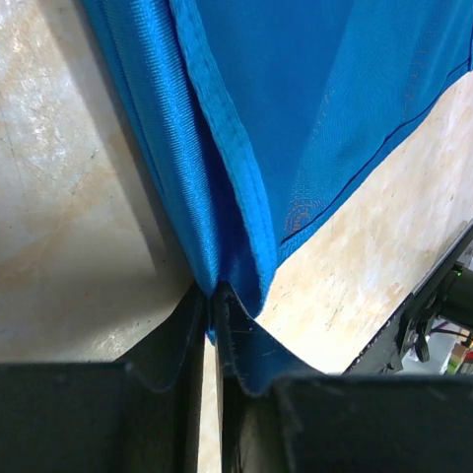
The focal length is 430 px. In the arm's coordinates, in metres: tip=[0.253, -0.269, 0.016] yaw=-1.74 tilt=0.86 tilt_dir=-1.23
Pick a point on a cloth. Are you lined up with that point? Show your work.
Cloth: pixel (279, 89)
Spot straight below the gripper: (198, 285)
Error right in the image ≈ 0.029 m
Error up in the image ≈ 0.065 m
Image right, in the arm's axes = (cos(yaw), sin(yaw)) = (cos(-1.74), sin(-1.74)) = (-0.168, -0.986)
Image up, in the arm's axes = (-sin(yaw), cos(yaw)) = (0.986, -0.168)
Move = error right * image right + error up * image up = 0.029 * (-0.168, -0.986) + 0.065 * (0.986, -0.168) = (0.059, -0.040) m
Target = tip + move = (0.253, -0.269) + (0.059, -0.040) = (0.312, -0.309) m
Length of the move = sqrt(0.059^2 + (-0.040)^2) = 0.071 m
Lined up (within 0.02 m)? 0.071 >= 0.02, so no
